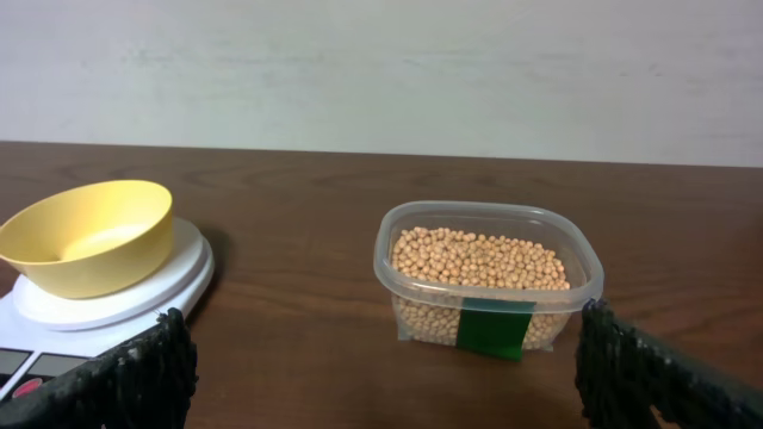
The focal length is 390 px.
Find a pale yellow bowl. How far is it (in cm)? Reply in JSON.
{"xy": [86, 242], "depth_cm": 33.5}
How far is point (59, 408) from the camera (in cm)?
6.0
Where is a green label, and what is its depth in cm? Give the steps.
Position in the image: (491, 329)
Edge pixels: (460, 320), (526, 332)
Apparent size = √((526 − 460)² + (332 − 320)²) = 67 px
True size ≈ 4.6 cm
Distance from the camera = focal length × true size ÷ apparent size = 390 × 4.6 ÷ 67 = 26.8 cm
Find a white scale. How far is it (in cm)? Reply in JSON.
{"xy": [60, 331], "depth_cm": 28.5}
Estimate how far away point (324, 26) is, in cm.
52.2
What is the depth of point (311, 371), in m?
0.286
